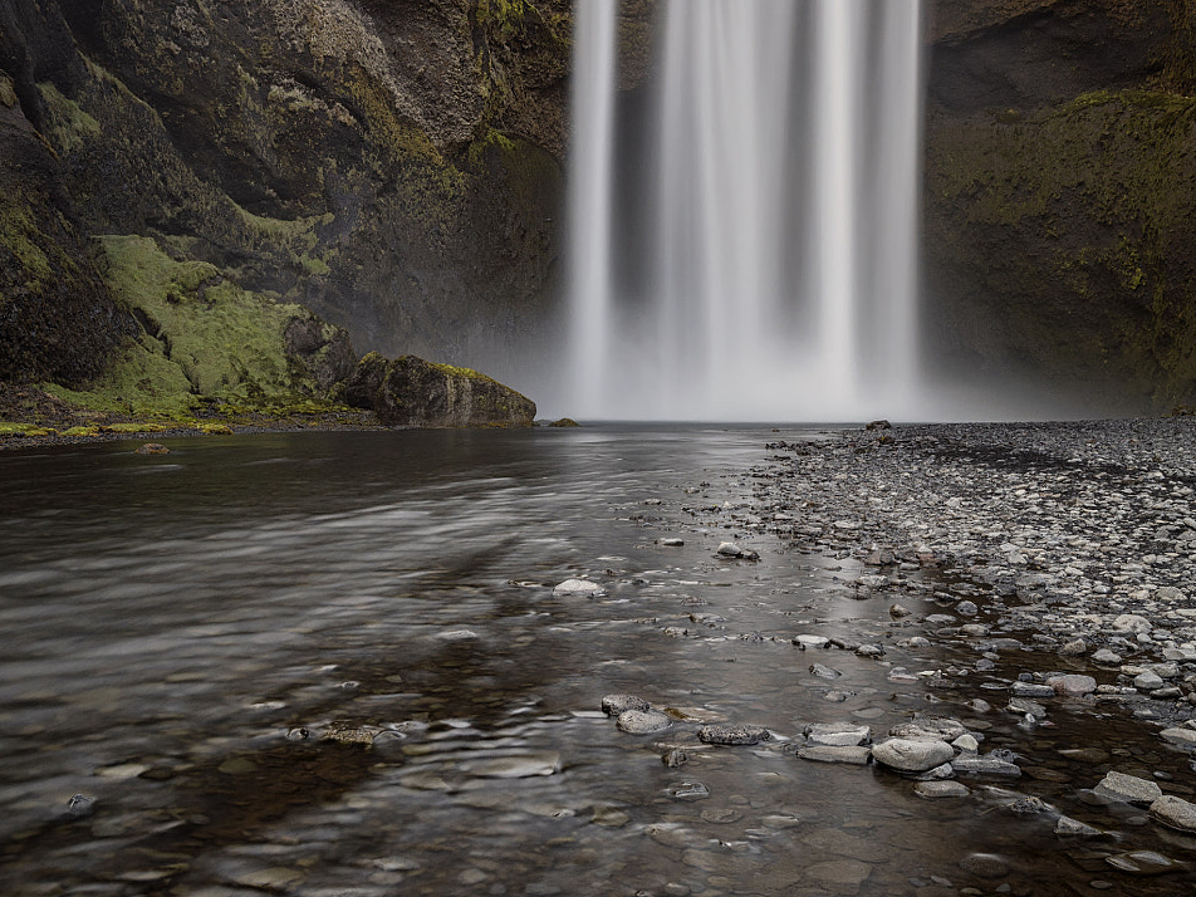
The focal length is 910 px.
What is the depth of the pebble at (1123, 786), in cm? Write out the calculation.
Edge pixels: (1099, 781), (1161, 797)
Real size ≈ 22.9 cm
Size in the image = √((1161 - 1099)² + (797 - 781)²) = 64 px
Depth = focal length · real size / size in the image = 910 · 22.9 / 64 = 325.6 cm
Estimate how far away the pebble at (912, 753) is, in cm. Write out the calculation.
Edge pixels: (873, 758), (952, 753)
Real size ≈ 30.8 cm
Size in the image = √((952 - 873)² + (758 - 753)²) = 79 px
Depth = focal length · real size / size in the image = 910 · 30.8 / 79 = 354.8 cm
